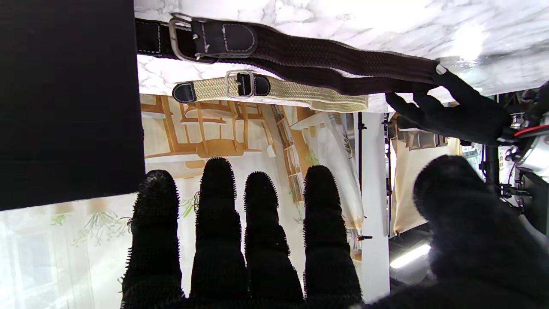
the spot at pixel (180, 219) depth from viewpoint: 0.61 m
the spot at pixel (64, 89) depth estimate: 0.12 m
greater camera distance (the spot at pixel (212, 71), the spot at pixel (371, 184)): the spot at pixel (371, 184)
the spot at pixel (305, 37) or the spot at pixel (409, 86) in front: the spot at pixel (305, 37)
the spot at pixel (262, 81) depth (from camera): 0.38 m
the spot at pixel (212, 71) distance from the spot at pixel (371, 184): 1.95 m
